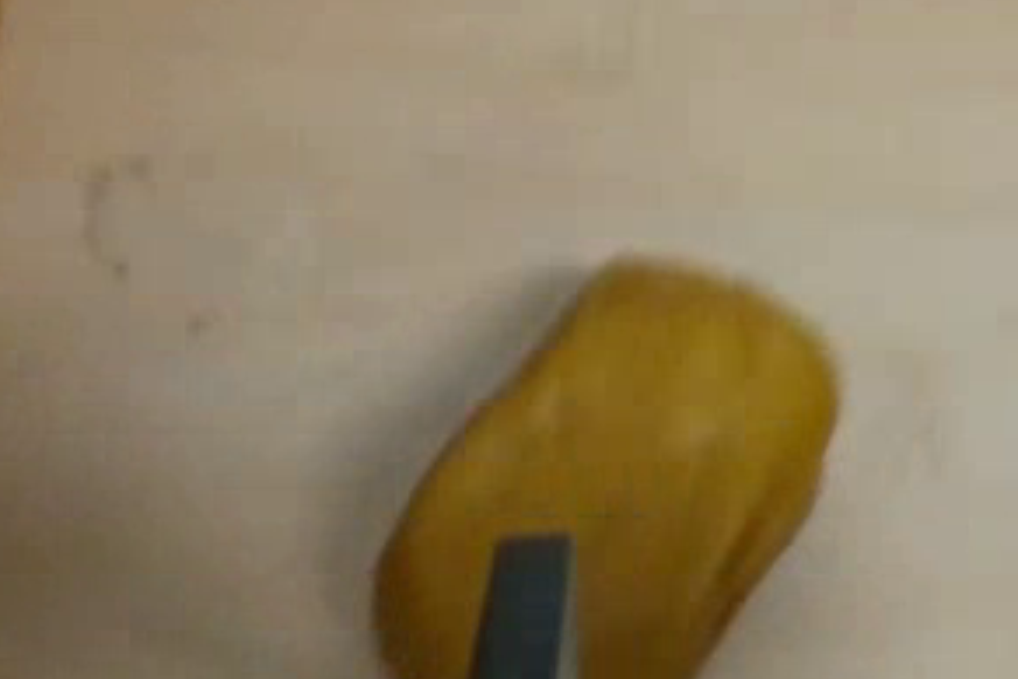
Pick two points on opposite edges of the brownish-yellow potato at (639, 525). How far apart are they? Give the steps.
Actual size ≈ 5.0 cm
Endpoints: (473, 420), (747, 594)
Size in pixels = √((747 − 473)² + (594 − 420)²) = 325 px
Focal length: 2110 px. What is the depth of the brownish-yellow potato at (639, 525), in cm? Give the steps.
Distance = focal length × actual size / size in pixels = 2110 × 5.0 / 325 = 32.5 cm
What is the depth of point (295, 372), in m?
0.351
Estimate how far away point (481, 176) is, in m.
0.362
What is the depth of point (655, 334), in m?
0.331
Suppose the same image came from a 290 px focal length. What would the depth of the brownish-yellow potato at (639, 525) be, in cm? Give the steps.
Distance = focal length × actual size / size in pixels = 290 × 5.0 / 325 = 4.5 cm
